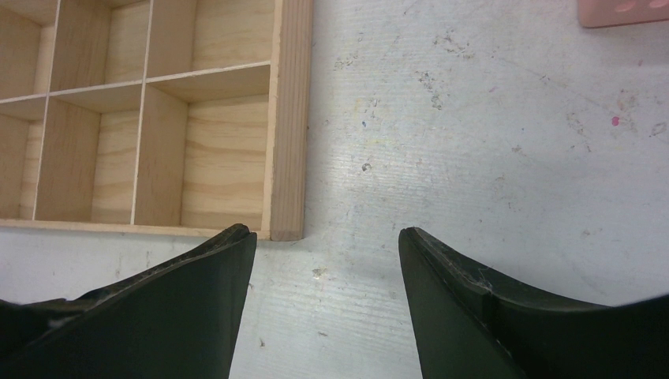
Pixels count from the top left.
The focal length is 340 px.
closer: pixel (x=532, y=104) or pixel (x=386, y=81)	pixel (x=532, y=104)
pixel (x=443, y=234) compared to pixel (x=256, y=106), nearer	pixel (x=443, y=234)
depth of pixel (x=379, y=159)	23.8 cm
